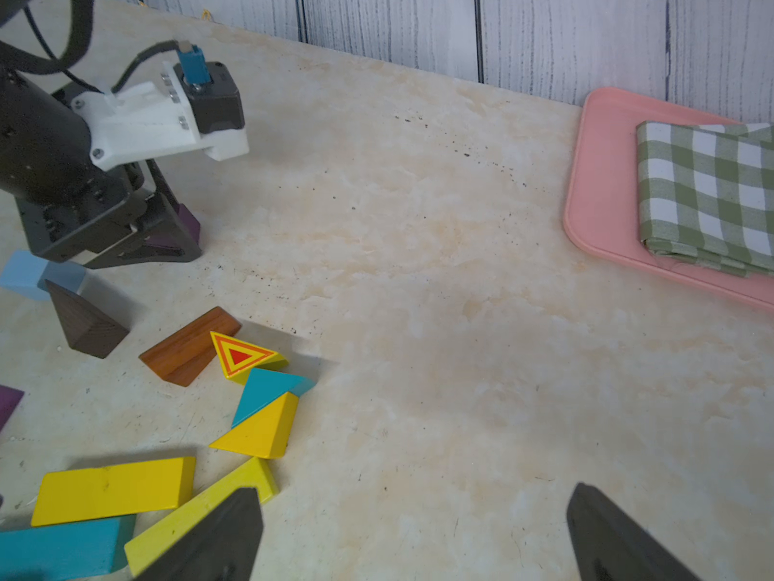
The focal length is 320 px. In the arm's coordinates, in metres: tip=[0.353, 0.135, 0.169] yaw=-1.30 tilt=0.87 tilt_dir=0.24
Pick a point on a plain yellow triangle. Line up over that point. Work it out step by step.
Plain yellow triangle: at (261, 428)
Spot straight below the gripper: (412, 474)
Offset right in the picture ≈ -0.103 m
Offset up in the picture ≈ 0.025 m
Picture right, in the arm's axes = (cos(yaw), sin(yaw)) = (cos(-1.30), sin(-1.30)) = (0.267, -0.964)
Picture up, in the arm's axes = (-sin(yaw), cos(yaw)) = (0.964, 0.267)
Move = offset right * picture right + offset up * picture up = -0.103 * (0.267, -0.964) + 0.025 * (0.964, 0.267) = (-0.003, 0.106) m
Goal = tip + move = (0.353, 0.135) + (-0.003, 0.106) = (0.350, 0.241) m
Distance to move = sqrt((-0.003)^2 + 0.106^2) = 0.106 m
Lined up before the move (within 0.02 m)? 0.106 >= 0.02, so no
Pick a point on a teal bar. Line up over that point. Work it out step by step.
Teal bar: at (45, 554)
Spot straight below the gripper: (412, 474)
Offset right in the picture ≈ -0.231 m
Offset up in the picture ≈ -0.045 m
Picture right, in the arm's axes = (cos(yaw), sin(yaw)) = (cos(-1.30), sin(-1.30)) = (0.267, -0.964)
Picture up, in the arm's axes = (-sin(yaw), cos(yaw)) = (0.964, 0.267)
Move = offset right * picture right + offset up * picture up = -0.231 * (0.267, -0.964) + (-0.045) * (0.964, 0.267) = (-0.105, 0.211) m
Goal = tip + move = (0.353, 0.135) + (-0.105, 0.211) = (0.248, 0.346) m
Distance to move = sqrt((-0.105)^2 + 0.211^2) = 0.236 m
Lined up before the move (within 0.02 m)? 0.236 >= 0.02, so no
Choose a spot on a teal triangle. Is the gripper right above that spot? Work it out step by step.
Teal triangle: at (266, 389)
Spot straight below the gripper: (412, 474)
Offset right in the picture ≈ -0.104 m
Offset up in the picture ≈ 0.049 m
Picture right, in the arm's axes = (cos(yaw), sin(yaw)) = (cos(-1.30), sin(-1.30)) = (0.267, -0.964)
Picture up, in the arm's axes = (-sin(yaw), cos(yaw)) = (0.964, 0.267)
Move = offset right * picture right + offset up * picture up = -0.104 * (0.267, -0.964) + 0.049 * (0.964, 0.267) = (0.019, 0.113) m
Goal = tip + move = (0.353, 0.135) + (0.019, 0.113) = (0.372, 0.248) m
Distance to move = sqrt(0.019^2 + 0.113^2) = 0.115 m
Lined up (within 0.02 m)? 0.115 >= 0.02, so no
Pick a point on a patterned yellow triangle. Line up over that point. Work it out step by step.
Patterned yellow triangle: at (240, 356)
Spot straight below the gripper: (412, 474)
Offset right in the picture ≈ -0.126 m
Offset up in the picture ≈ 0.071 m
Picture right, in the arm's axes = (cos(yaw), sin(yaw)) = (cos(-1.30), sin(-1.30)) = (0.267, -0.964)
Picture up, in the arm's axes = (-sin(yaw), cos(yaw)) = (0.964, 0.267)
Move = offset right * picture right + offset up * picture up = -0.126 * (0.267, -0.964) + 0.071 * (0.964, 0.267) = (0.035, 0.140) m
Goal = tip + move = (0.353, 0.135) + (0.035, 0.140) = (0.388, 0.275) m
Distance to move = sqrt(0.035^2 + 0.140^2) = 0.144 m
Lined up before the move (within 0.02 m)? 0.144 >= 0.02, so no
